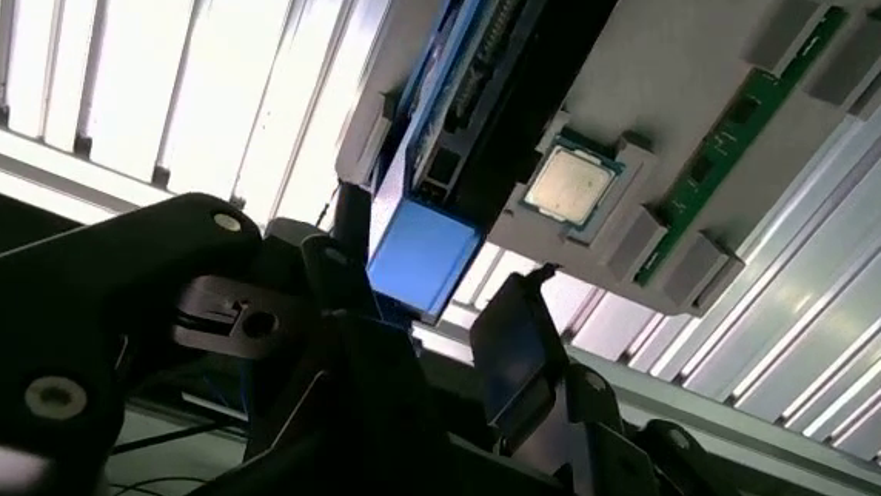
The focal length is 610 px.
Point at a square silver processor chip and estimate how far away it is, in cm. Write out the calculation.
Location: (570, 184)
Edge pixels: (551, 216), (589, 154)
Size in the image = √((589 - 551)² + (216 - 154)²) = 73 px
Real size ≈ 3.3 cm
Distance = focal length · real size / size in the image = 610 · 3.3 / 73 = 27.6 cm
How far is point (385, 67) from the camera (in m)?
0.272
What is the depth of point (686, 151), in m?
0.288
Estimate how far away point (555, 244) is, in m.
0.311
